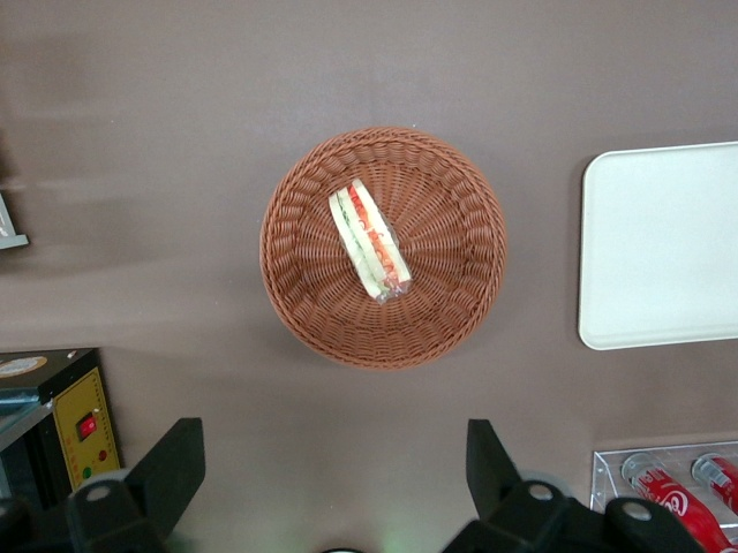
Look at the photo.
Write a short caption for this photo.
A wrapped sandwich rests in a round wicker basket on a grey surface.
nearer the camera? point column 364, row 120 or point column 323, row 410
point column 364, row 120
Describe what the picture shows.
Seen from above, a wrapped sandwich sits in a woven basket on a grey surface, with a whitish tray to the right, red bottles in a clear container at the lower right, a black and yellow machine at the lower left, and black gripper fingers along the bottom edge.
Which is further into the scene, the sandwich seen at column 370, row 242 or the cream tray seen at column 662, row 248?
cream tray
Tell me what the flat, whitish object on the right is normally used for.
It looks like a tray, which is normally used for holding or carrying things such as food and dishes.
